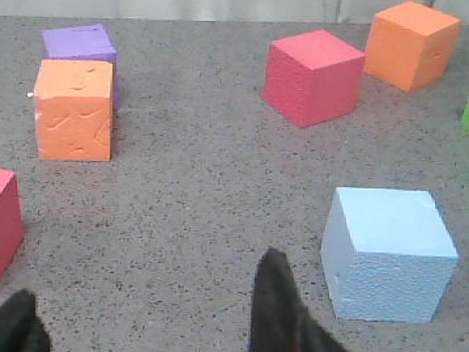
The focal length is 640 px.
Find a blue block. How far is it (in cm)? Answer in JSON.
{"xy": [389, 258], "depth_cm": 37.4}
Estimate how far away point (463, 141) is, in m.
0.57
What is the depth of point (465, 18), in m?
0.77
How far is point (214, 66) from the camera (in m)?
0.67
